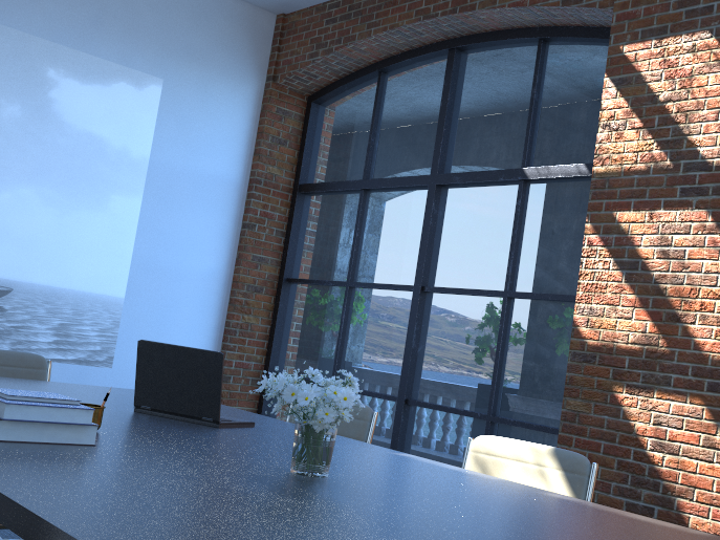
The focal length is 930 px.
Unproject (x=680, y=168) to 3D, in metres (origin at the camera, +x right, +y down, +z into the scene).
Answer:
(1.69, -0.54, 4.81)

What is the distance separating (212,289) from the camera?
796 cm

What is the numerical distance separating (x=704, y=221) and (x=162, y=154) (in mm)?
4549

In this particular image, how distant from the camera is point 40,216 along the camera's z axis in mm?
7040

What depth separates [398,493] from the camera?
8.18 feet

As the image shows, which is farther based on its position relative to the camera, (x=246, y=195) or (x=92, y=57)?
(x=246, y=195)

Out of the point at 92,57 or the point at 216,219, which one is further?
the point at 216,219

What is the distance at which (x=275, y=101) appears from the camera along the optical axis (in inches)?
322

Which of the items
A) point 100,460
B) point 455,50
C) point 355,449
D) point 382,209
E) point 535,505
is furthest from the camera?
point 382,209

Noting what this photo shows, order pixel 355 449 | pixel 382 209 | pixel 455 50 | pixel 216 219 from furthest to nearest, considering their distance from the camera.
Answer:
pixel 216 219 → pixel 382 209 → pixel 455 50 → pixel 355 449

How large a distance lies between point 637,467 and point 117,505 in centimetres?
350

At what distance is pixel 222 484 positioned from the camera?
2226 millimetres

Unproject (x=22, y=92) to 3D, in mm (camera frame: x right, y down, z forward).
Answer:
(-2470, -1300, 6932)

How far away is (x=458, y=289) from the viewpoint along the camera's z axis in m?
6.56

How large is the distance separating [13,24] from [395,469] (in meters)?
5.27

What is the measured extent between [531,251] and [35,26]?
400cm

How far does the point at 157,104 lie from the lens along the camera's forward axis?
7602 mm

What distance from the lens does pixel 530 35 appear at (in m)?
6.37

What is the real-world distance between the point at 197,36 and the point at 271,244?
6.12ft

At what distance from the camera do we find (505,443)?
3545 mm

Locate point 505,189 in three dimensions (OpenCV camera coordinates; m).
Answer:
(1.02, -0.56, 6.43)

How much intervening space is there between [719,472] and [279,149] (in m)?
4.99

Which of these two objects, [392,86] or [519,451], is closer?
[519,451]
